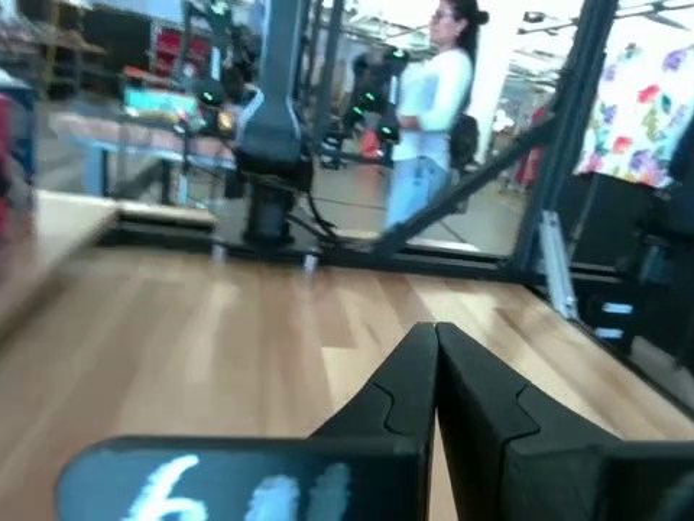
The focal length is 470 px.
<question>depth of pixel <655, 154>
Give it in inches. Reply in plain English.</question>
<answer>Relative to the camera, pixel <655, 154> sits at a depth of 99.1 in.</answer>
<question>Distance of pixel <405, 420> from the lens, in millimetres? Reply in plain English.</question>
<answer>Relative to the camera, pixel <405, 420> sits at a depth of 61 mm.</answer>
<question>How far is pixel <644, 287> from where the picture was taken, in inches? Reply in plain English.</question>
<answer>The camera is separated from pixel <644, 287> by 27.2 in.</answer>
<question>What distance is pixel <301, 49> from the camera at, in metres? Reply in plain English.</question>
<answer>Pixel <301, 49> lies at roughly 0.504 m from the camera.</answer>
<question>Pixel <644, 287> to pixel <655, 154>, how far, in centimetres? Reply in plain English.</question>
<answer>Pixel <644, 287> and pixel <655, 154> sit about 234.1 cm from each other.</answer>
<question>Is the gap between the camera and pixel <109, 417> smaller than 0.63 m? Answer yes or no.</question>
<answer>yes</answer>
